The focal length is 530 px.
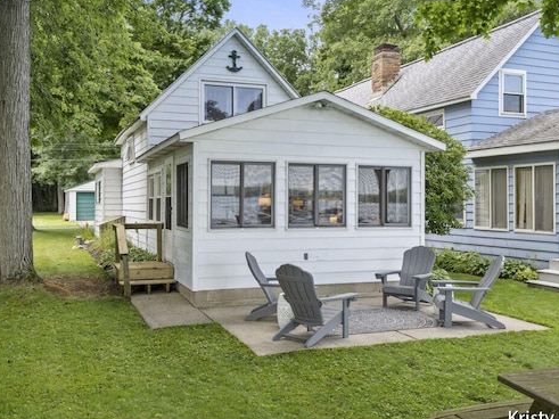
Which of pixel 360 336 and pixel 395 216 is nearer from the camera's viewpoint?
pixel 360 336

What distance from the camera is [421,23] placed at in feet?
22.7

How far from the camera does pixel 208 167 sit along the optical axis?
842 cm

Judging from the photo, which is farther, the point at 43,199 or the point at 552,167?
the point at 43,199

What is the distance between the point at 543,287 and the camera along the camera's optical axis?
1080 centimetres

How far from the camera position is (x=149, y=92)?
687 inches

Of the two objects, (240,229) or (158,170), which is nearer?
(240,229)

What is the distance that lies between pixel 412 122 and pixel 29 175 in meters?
8.01

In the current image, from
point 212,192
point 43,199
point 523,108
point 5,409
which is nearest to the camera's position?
point 5,409

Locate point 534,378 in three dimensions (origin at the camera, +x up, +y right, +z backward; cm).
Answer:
(-99, 149, -311)

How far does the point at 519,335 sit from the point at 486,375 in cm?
190

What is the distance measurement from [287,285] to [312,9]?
30.7m

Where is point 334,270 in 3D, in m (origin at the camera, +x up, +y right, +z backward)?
(-1.06, 0.95, -9.20)

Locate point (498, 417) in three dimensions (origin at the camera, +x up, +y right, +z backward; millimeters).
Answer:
(-1304, 1373, -3339)

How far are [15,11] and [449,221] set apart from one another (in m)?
9.58

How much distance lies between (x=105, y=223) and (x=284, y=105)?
1095 cm

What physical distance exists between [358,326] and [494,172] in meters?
7.91

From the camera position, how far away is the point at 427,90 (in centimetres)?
1599

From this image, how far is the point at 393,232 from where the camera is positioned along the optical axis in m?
9.57

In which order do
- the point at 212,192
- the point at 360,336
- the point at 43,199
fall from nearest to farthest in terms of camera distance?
the point at 360,336 → the point at 212,192 → the point at 43,199

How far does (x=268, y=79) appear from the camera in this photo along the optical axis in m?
13.7

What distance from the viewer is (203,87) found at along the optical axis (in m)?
13.2

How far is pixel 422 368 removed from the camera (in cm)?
541
